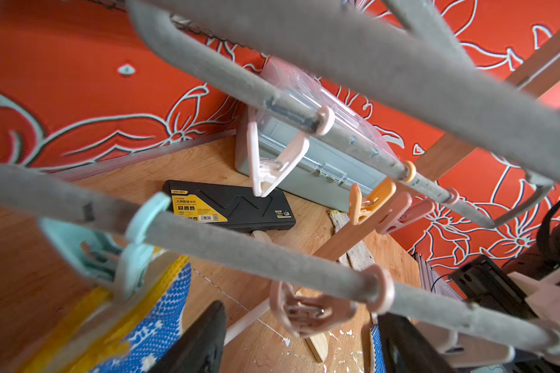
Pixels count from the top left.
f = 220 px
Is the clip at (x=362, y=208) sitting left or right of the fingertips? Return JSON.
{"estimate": "right"}
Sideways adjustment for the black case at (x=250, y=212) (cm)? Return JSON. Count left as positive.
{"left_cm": 9.4}
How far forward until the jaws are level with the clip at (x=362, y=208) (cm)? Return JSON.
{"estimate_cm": 9.5}
